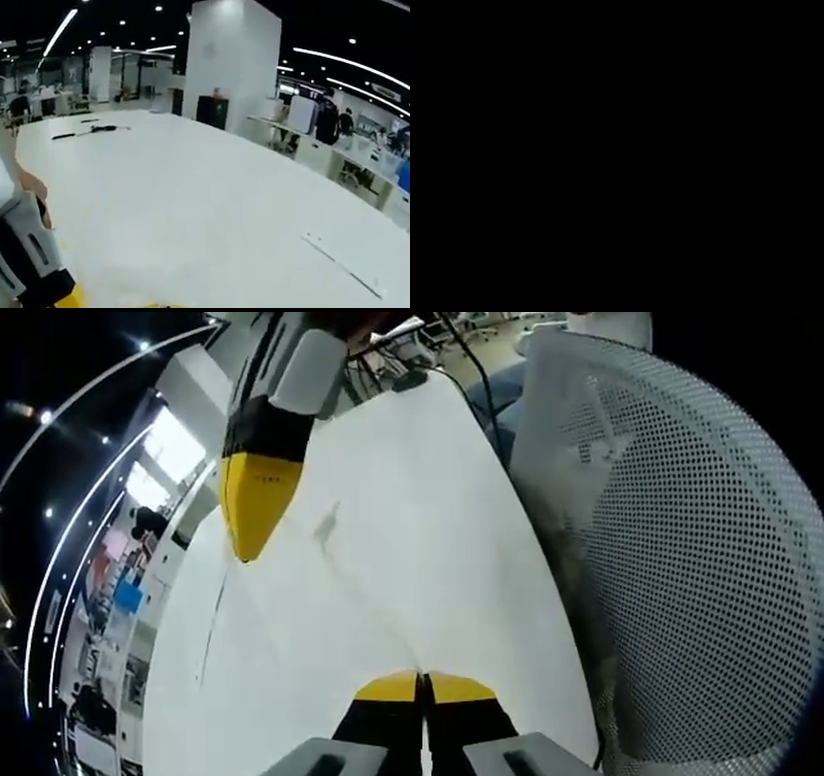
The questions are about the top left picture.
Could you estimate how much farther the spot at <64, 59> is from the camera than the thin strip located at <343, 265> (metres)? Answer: 4.13 m.
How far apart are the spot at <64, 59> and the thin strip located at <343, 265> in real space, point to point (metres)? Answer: 6.38 m.
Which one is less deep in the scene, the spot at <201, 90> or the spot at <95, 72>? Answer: The spot at <201, 90>.
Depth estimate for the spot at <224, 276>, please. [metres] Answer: 0.33 m.
